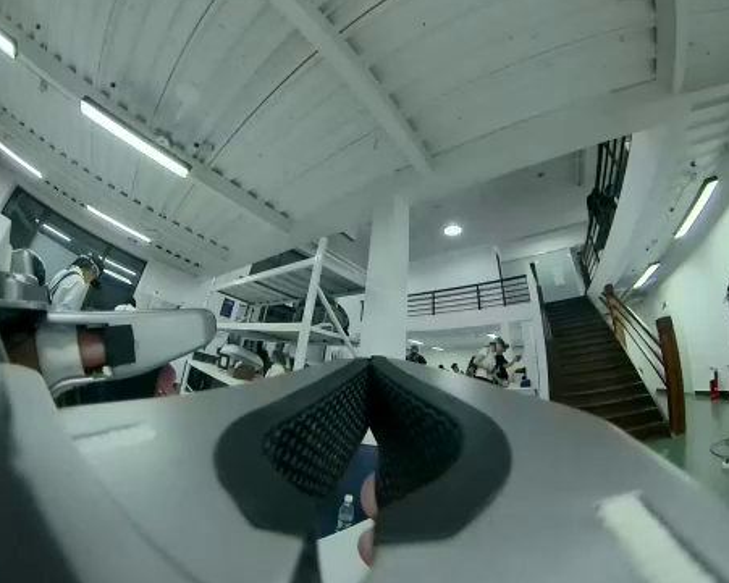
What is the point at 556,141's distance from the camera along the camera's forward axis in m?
1.270

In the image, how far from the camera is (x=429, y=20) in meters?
0.854

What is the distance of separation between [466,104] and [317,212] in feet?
6.574

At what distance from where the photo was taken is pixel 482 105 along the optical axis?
1.350 m

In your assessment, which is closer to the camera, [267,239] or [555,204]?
[267,239]

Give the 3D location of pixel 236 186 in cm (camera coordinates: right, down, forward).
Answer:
(-152.7, -118.1, 252.5)

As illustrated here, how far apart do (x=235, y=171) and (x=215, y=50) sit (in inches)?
52.78

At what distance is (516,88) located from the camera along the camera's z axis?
1154mm

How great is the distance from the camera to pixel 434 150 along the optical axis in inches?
72.21

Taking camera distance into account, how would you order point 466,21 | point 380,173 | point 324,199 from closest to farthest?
1. point 466,21
2. point 380,173
3. point 324,199

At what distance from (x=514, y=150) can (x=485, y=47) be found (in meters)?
0.792

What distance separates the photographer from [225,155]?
2080 mm

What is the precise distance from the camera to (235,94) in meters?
1.425

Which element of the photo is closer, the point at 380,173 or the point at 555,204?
the point at 380,173

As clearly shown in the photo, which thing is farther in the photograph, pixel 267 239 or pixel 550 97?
pixel 267 239

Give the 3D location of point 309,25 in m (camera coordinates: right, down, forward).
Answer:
(-0.326, -1.412, 0.829)

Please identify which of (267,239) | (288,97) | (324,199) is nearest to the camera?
(288,97)

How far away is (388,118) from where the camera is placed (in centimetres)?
140.3

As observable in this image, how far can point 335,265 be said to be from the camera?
1.750 metres

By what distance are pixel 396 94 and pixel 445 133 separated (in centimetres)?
52.5

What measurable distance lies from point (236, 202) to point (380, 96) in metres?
2.051

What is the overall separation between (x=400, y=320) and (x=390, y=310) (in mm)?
123

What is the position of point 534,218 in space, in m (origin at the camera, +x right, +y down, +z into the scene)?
(4.895, -1.915, 5.918)
